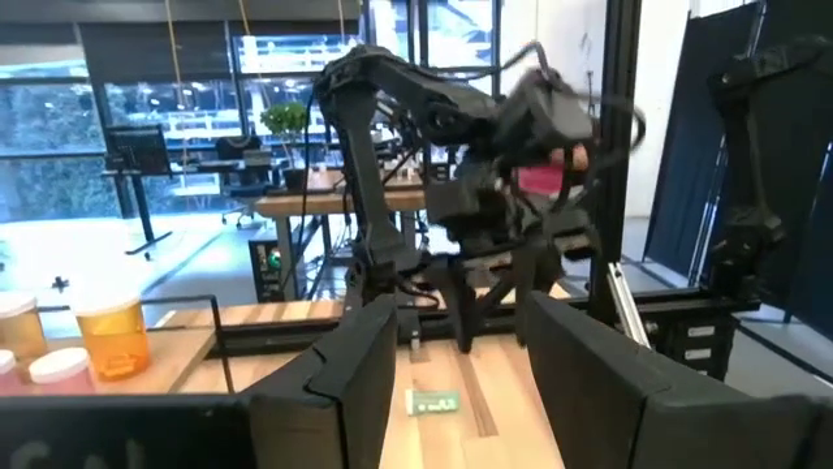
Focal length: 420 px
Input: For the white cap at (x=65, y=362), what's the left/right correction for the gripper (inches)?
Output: My estimate is 8.8 in left.
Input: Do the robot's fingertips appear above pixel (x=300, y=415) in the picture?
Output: Yes.
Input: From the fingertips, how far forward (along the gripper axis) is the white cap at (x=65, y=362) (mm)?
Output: About 111 mm along the axis.
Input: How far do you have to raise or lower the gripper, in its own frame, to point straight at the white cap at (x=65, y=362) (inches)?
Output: Go 3.9 in down.
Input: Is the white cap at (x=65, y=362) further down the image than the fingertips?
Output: Yes.
